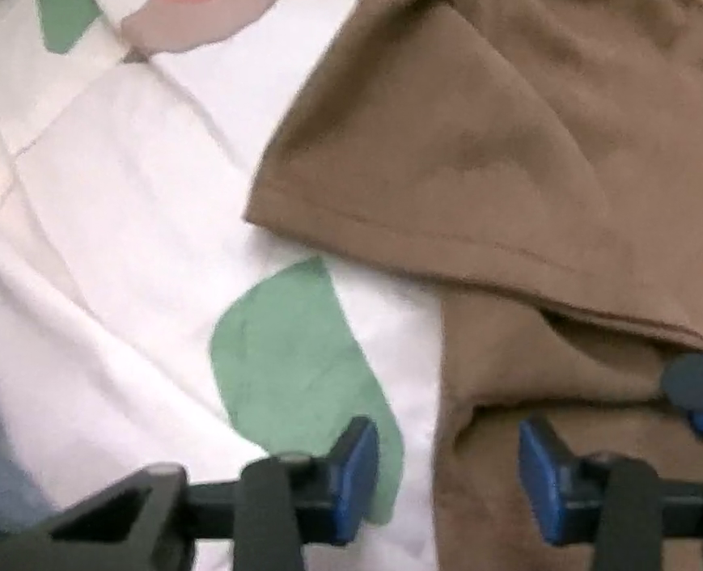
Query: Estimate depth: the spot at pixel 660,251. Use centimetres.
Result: 21
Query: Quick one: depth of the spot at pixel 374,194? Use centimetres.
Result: 18
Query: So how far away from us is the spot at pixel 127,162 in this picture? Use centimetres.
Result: 19
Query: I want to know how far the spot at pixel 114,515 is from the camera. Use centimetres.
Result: 9
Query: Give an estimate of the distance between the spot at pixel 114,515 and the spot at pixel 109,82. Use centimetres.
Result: 18
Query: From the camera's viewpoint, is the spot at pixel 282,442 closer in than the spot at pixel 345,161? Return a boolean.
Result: True
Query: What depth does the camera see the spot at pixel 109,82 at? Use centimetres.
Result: 22
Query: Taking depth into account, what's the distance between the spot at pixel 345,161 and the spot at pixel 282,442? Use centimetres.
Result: 9
